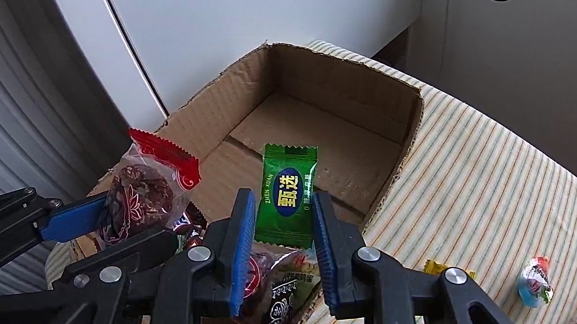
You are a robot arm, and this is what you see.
the green sachet seen at (284, 215) aperture needed ... 2.0 centimetres.
farther target (the cardboard box seen at (295, 96), the green sachet seen at (284, 215)) ... The cardboard box.
